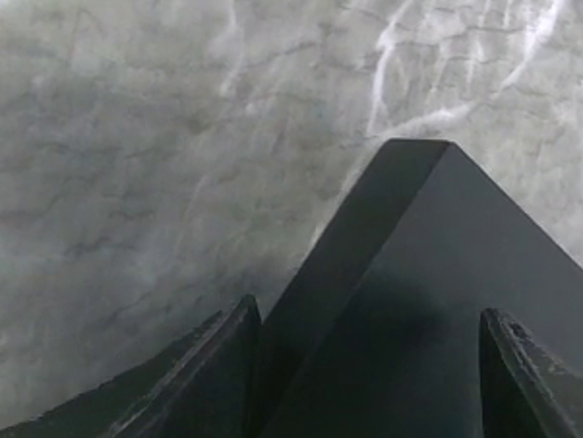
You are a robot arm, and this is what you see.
The nearer to the camera, of pixel (173, 413) and pixel (297, 76), is pixel (173, 413).
The depth of pixel (219, 53) is sixteen centimetres.
Pixel (330, 159) sits seventeen centimetres from the camera.
In this image, the depth of pixel (198, 130) is roughly sixteen centimetres.
Pixel (277, 305) is at a depth of sixteen centimetres.
The distance from the camera to pixel (305, 318) comes out to fifteen centimetres.
The actual distance between pixel (305, 318) and pixel (219, 53) is close to six centimetres.
